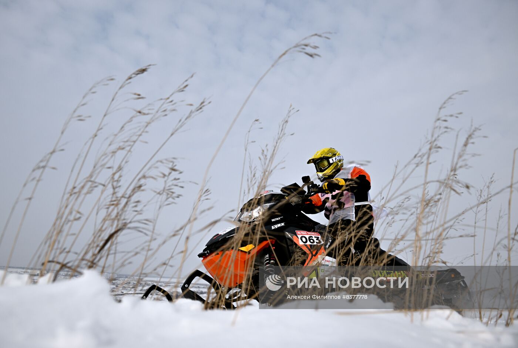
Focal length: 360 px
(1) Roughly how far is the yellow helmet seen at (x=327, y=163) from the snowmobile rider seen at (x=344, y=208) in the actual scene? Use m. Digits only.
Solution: 0.54
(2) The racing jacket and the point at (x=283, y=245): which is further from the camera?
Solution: racing jacket
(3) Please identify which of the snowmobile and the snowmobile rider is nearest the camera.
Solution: snowmobile
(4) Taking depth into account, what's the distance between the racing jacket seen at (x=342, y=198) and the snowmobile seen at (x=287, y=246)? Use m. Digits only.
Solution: 0.95
